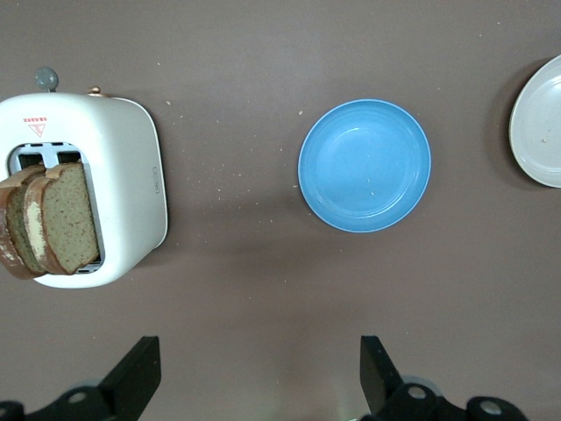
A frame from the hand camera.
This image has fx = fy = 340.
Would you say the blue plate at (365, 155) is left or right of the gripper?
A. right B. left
A
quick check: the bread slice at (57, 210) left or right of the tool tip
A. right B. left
B
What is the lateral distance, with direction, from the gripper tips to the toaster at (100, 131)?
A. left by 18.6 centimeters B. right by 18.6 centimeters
A
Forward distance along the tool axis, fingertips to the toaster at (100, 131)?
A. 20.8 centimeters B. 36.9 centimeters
A
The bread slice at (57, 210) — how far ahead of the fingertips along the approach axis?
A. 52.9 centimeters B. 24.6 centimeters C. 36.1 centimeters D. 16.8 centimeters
D
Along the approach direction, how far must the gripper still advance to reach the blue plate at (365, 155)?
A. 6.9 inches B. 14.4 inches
B
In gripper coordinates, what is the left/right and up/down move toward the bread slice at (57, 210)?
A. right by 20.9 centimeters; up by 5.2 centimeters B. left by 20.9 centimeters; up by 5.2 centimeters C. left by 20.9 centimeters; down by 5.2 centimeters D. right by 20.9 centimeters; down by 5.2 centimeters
B
